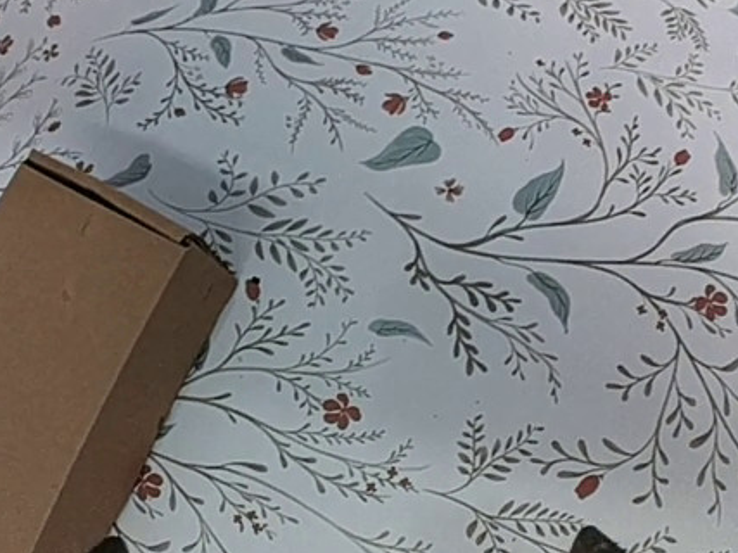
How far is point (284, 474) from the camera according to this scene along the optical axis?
0.221m

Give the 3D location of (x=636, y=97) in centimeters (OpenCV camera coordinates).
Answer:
(12.9, -8.4, 25.3)

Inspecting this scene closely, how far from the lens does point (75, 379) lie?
18.4 cm

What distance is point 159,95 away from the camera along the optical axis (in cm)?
27.4

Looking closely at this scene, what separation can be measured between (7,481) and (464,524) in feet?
0.560

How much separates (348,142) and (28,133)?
0.178 metres

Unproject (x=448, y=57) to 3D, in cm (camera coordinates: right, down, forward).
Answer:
(3.8, -10.4, 26.6)

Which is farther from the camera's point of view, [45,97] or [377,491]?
[45,97]

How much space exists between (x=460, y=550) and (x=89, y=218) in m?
0.188

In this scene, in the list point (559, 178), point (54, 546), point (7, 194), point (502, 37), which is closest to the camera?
point (54, 546)

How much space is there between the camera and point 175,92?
0.274 m

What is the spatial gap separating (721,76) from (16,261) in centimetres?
33.5

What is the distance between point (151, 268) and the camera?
0.634 ft

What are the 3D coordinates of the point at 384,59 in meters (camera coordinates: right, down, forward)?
(0.008, -0.103, 0.268)

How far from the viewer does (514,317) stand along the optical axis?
0.231 metres

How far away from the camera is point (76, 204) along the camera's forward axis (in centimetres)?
20.3

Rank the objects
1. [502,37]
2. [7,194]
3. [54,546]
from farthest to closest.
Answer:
[502,37], [7,194], [54,546]

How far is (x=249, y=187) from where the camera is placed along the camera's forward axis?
25.6 cm

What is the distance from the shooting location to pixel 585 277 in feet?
0.764

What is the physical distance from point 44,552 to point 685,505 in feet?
0.808

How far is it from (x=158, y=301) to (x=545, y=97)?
0.623 feet

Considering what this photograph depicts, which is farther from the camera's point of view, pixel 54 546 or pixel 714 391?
pixel 714 391
